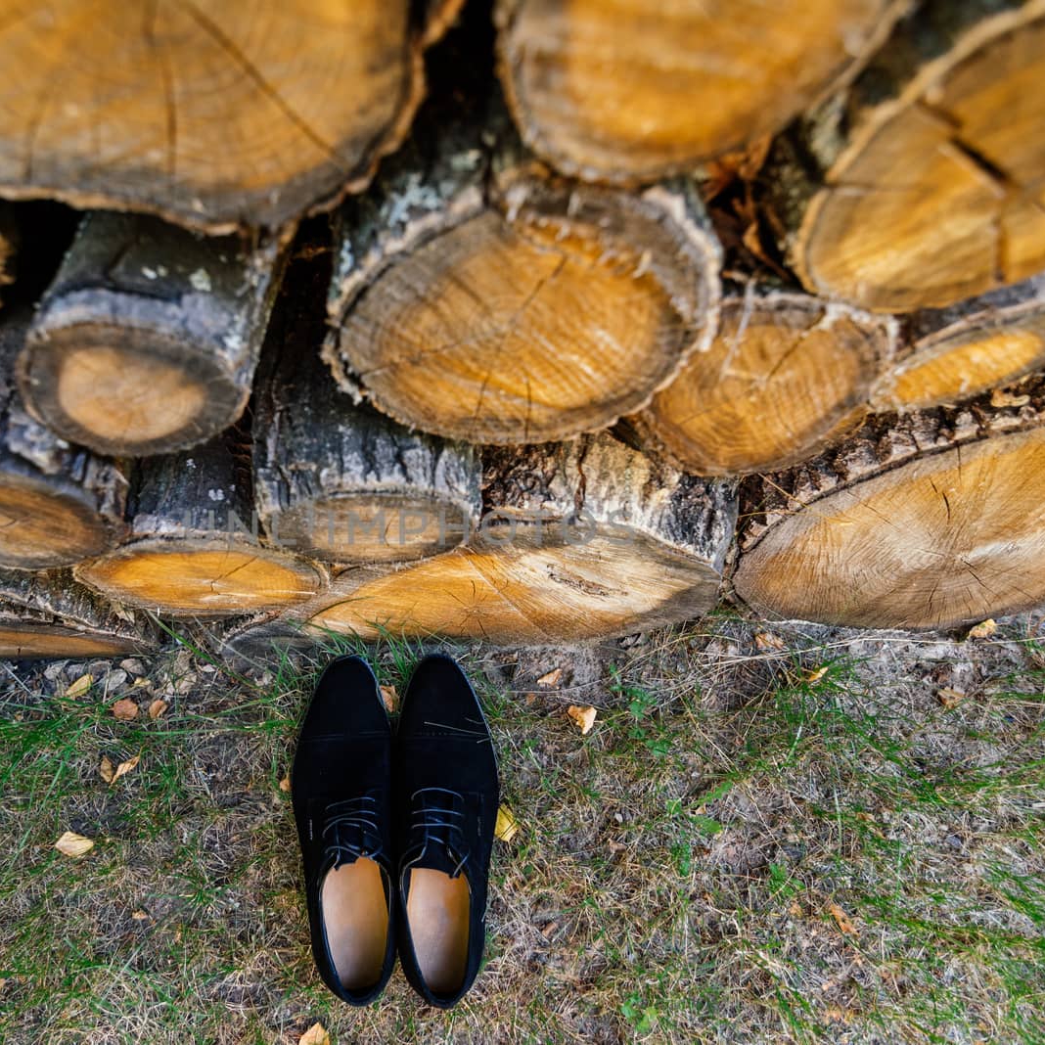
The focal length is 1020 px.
Question: length the black dress shoe at (345, 830) please
No need to be exact.
Answer: I'd put the black dress shoe at (345, 830) at 0.30 metres.

Question: Determine the physical width of the pair of black shoes. No need to be exact.
Answer: It's about 0.17 metres across.

Question: How long is the pair of black shoes in reality? No need to be exact.
Answer: Looks like 0.31 metres.

Question: Looking at this photo, is the log with bark at (554, 554) or the pair of black shoes farther from where the picture was taken?
Answer: The pair of black shoes lies farther out.

